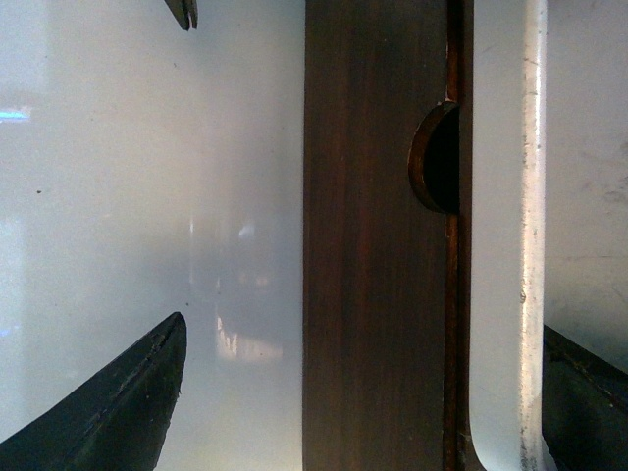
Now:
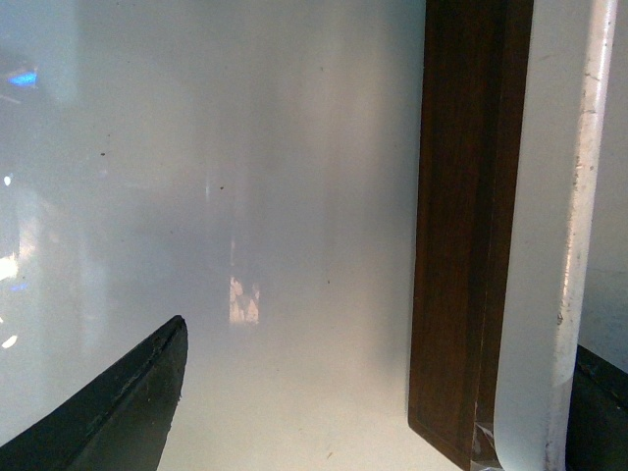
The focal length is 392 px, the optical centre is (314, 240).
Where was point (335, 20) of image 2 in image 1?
out of view
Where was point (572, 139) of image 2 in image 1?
moved
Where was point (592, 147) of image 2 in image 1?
moved
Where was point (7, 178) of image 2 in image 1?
out of view
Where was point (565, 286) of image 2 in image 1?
moved
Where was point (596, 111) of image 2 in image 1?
moved
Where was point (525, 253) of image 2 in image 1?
moved
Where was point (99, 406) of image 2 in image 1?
on the gripper
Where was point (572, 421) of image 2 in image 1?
on the gripper
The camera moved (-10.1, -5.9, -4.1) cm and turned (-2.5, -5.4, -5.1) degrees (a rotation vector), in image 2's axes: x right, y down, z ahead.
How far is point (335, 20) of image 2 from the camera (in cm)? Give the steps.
In image 1: out of view, so can't triangulate
Depth by eye ≈ 21.7 cm
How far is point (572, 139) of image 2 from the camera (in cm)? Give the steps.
In image 1: it moved, so can't triangulate
Depth by eye ≈ 7.2 cm
